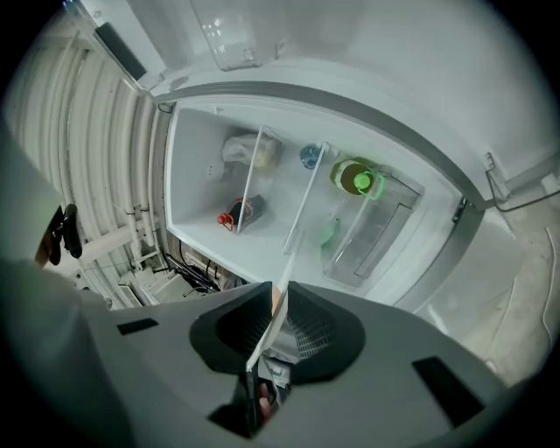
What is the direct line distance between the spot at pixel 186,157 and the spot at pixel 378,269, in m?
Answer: approx 0.728 m
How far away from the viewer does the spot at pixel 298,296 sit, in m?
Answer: I'd say 0.089 m.
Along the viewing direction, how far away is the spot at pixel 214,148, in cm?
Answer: That's 45.7 cm.
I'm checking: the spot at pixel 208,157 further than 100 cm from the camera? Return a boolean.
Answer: false
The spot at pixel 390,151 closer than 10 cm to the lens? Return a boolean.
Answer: false
